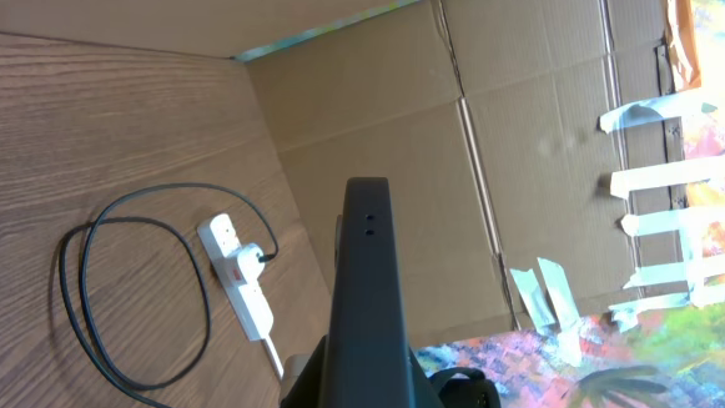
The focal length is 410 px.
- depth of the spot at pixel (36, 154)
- Looks like 38.7 centimetres.
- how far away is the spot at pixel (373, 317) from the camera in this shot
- I'd estimate 7.8 centimetres.
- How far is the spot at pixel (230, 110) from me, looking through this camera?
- That's 78.8 centimetres.
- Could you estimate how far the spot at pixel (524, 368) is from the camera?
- The depth is 105.2 centimetres.
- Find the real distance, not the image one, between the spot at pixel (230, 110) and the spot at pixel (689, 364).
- ~124.7 centimetres
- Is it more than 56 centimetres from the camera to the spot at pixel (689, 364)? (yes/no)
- yes
